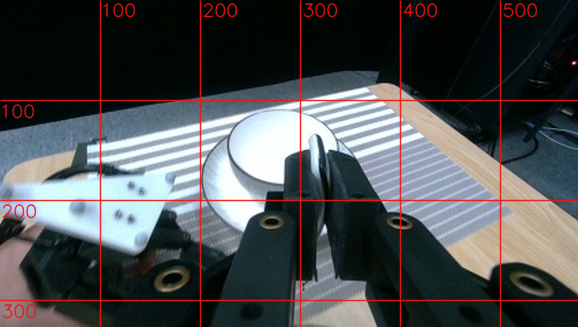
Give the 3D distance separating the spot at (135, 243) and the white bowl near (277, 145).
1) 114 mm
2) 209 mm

2

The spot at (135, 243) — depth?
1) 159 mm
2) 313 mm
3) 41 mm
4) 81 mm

1

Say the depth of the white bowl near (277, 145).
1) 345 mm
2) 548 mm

1

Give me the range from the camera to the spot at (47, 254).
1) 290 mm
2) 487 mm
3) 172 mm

3

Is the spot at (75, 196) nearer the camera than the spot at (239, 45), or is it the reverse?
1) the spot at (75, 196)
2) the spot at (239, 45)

1

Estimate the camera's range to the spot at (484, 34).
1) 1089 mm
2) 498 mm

1

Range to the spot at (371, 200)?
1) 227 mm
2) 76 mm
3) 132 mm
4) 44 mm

2

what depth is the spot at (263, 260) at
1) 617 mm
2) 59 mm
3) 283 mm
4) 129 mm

2

